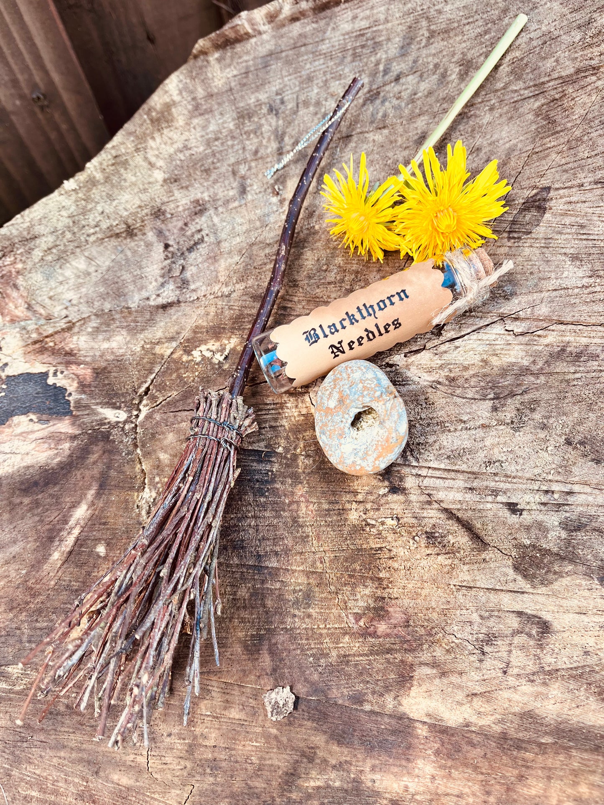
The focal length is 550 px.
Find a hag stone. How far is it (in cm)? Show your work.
Pixel: (360, 419)
Endpoints: (350, 361), (370, 473)
Size in the image = √((370 - 350)² + (473 - 361)²) = 114 px
True size ≈ 3.3 cm
Depth = focal length · true size / size in the image = 550 · 3.3 / 114 = 15.9 cm
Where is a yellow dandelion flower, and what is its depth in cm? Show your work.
Pixel: (447, 206)
Endpoints: (402, 248), (495, 164)
Size in the image = √((495 - 402)² + (248 - 164)²) = 125 px
True size ≈ 3.8 cm
Depth = focal length · true size / size in the image = 550 · 3.8 / 125 = 16.7 cm
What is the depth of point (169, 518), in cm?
16.3
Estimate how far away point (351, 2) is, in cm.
19.5
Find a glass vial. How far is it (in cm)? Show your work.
Pixel: (373, 318)
Endpoints: (262, 369), (510, 265)
Size in the image = √((510 - 262)² + (369 - 265)²) = 269 px
True size ≈ 8.4 cm
Depth = focal length · true size / size in the image = 550 · 8.4 / 269 = 17.2 cm
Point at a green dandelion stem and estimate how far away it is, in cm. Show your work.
Pixel: (474, 85)
Endpoints: (402, 179), (526, 15)
Size in the image = √((526 - 402)² + (179 - 15)²) = 206 px
True size ≈ 6.9 cm
Depth = focal length · true size / size in the image = 550 · 6.9 / 206 = 18.4 cm
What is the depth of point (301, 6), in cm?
19.4
